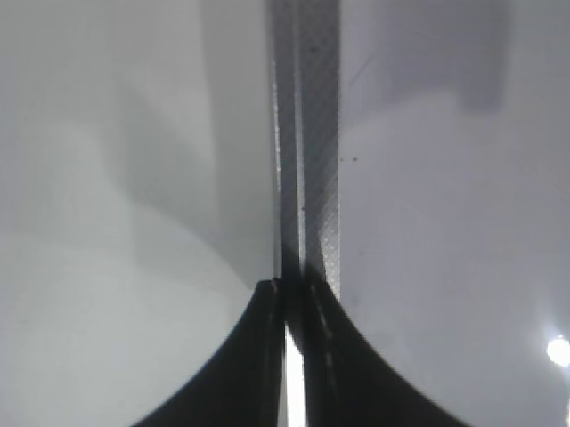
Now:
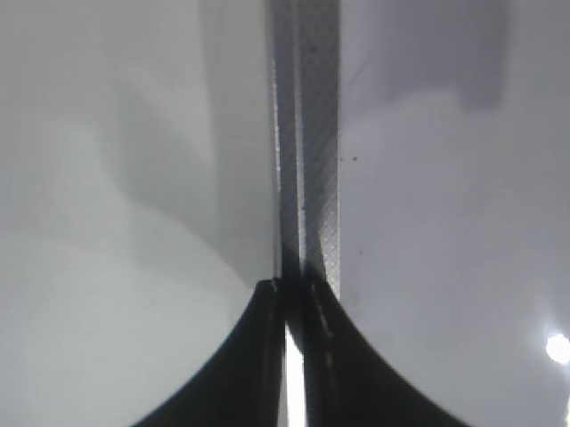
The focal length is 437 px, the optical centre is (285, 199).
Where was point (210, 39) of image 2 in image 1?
[211, 46]
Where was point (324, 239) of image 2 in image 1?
[324, 240]
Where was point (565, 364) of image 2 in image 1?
[565, 366]
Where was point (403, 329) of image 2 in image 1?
[402, 333]
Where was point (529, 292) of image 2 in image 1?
[527, 296]
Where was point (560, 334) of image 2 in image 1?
[561, 336]
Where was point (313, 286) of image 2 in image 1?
on the gripper
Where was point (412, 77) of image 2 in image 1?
[410, 84]
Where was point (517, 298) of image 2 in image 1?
[514, 302]
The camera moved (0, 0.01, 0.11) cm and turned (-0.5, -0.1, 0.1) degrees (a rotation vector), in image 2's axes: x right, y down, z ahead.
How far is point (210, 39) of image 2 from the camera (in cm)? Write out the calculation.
Same point in image 1: (211, 46)
Lens distortion: small
Without the rotation = (211, 46) rotated by (0.5, 0.1, -0.1) degrees = (211, 42)
Shift in y = 42 - 39 = 3 px, too small to triangulate
Depth by eye ≈ 10.3 cm
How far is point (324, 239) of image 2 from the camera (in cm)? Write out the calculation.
Same point in image 1: (324, 240)
Lens distortion: small
Without the rotation = (324, 240) rotated by (0.5, 0.1, -0.1) degrees = (325, 236)
Shift in y = 236 - 239 = -3 px, too small to triangulate
Depth by eye ≈ 11.9 cm
